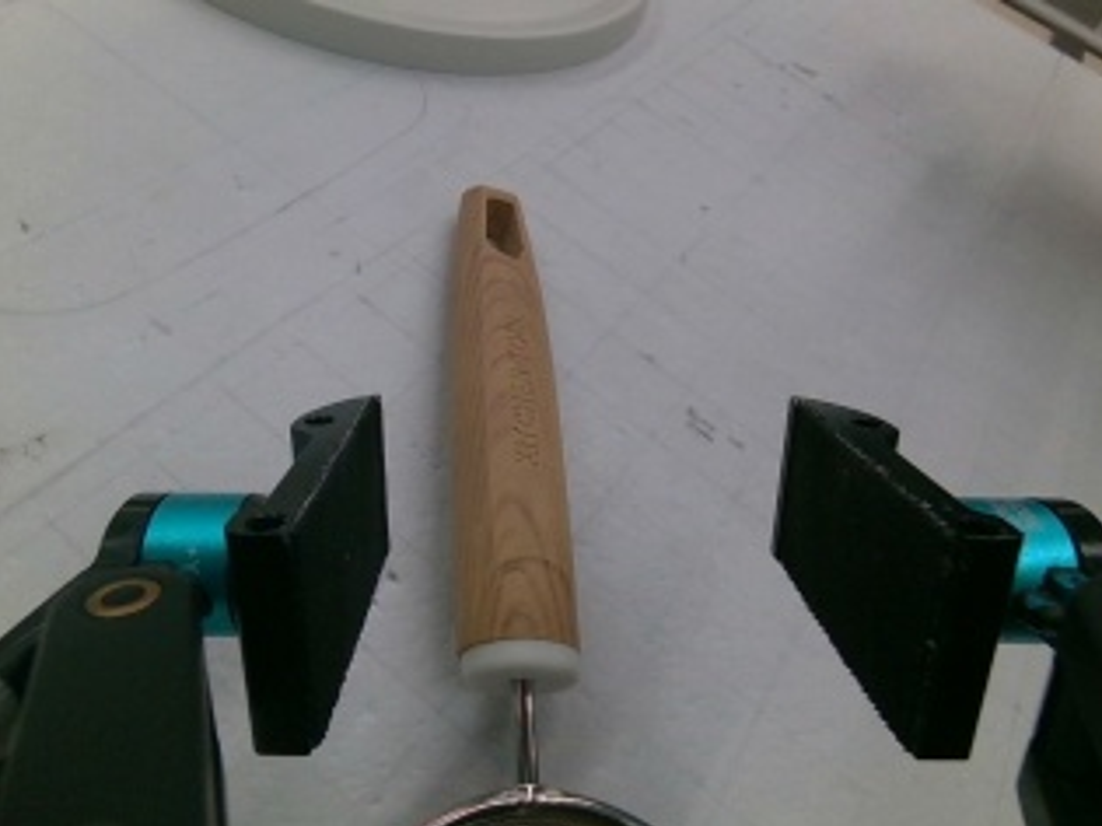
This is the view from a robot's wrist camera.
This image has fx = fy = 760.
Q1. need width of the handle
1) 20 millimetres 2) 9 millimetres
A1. 1)

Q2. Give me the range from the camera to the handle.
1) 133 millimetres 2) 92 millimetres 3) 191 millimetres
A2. 1)

